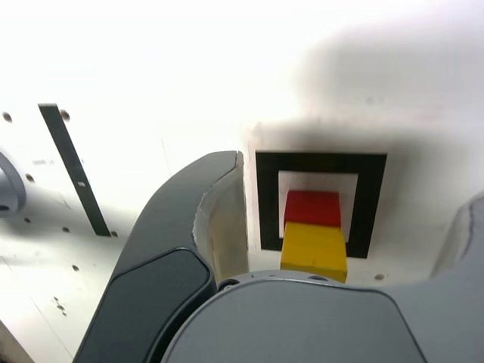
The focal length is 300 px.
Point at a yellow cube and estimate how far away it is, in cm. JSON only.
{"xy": [313, 249], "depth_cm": 19.1}
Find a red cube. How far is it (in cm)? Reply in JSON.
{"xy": [308, 207], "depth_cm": 22.4}
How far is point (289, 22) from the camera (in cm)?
18.4
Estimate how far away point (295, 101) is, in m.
0.208
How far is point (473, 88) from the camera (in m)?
0.181
